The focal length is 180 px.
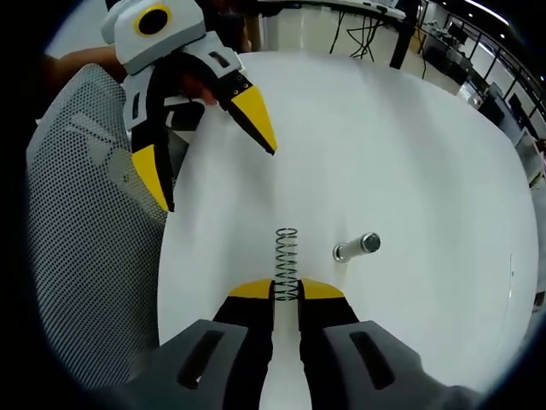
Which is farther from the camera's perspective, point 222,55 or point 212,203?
point 212,203

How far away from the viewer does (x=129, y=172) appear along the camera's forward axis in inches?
5.87

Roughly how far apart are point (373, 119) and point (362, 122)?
0.90 inches

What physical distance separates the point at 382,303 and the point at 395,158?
156mm

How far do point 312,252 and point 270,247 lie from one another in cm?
3.5

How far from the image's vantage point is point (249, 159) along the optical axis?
0.588 ft

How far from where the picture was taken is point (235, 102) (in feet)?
0.348

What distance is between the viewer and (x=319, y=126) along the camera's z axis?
19.4 centimetres

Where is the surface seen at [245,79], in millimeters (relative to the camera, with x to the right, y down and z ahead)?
(-25, -90, 108)

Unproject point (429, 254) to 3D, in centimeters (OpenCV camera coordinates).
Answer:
(15.2, 5.2, 13.1)

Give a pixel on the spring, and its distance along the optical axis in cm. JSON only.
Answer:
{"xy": [286, 255], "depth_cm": 14.1}

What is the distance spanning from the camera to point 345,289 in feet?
0.419

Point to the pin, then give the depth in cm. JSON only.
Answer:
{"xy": [357, 248], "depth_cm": 9.5}

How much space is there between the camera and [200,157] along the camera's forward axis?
18.6cm

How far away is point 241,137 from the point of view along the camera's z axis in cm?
19.2

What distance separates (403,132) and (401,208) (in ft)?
0.391

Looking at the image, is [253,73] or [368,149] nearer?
[368,149]

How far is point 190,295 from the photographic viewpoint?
13.0 cm
